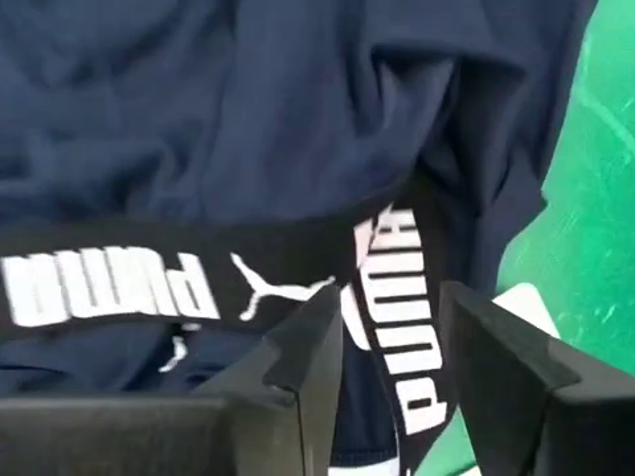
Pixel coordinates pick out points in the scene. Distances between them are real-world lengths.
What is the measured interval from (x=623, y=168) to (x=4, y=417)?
8.63 inches

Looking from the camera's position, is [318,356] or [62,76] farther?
[62,76]

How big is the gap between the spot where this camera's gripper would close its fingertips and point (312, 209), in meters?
0.07

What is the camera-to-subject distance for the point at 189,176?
0.17 metres

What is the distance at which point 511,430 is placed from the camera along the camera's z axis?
68 millimetres

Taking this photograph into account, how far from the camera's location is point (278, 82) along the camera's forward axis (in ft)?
0.56

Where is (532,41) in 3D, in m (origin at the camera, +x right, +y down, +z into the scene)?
(0.094, -0.086, 0.181)

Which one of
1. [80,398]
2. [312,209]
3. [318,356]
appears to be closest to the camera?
[80,398]

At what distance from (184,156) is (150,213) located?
0.03 m

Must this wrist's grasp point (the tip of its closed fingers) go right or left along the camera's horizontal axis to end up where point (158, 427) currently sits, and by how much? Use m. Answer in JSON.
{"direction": "left", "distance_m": 0.031}

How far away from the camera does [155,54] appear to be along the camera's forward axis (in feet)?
0.59

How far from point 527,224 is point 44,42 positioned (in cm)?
20.7

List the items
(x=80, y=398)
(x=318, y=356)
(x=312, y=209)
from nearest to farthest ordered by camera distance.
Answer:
(x=80, y=398)
(x=318, y=356)
(x=312, y=209)

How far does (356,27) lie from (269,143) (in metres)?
0.06

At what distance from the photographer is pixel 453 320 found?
9.2cm

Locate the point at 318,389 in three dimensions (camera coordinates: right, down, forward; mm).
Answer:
(0, 27, 77)

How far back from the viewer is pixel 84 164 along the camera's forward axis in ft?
0.54

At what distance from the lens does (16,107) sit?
17.2 cm

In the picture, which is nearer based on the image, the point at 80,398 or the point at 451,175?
the point at 80,398

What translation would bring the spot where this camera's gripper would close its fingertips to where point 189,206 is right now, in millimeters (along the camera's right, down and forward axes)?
(-66, -31, 59)

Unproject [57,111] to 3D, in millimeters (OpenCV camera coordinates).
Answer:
(-101, -49, 173)

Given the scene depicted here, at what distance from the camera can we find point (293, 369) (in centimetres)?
6.5

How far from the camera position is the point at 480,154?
0.554ft

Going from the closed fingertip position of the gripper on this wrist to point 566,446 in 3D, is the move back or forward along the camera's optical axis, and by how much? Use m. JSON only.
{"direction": "back", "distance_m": 0.055}

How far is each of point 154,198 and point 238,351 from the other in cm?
6.6

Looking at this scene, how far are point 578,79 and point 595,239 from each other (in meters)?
0.07

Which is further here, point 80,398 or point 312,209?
point 312,209
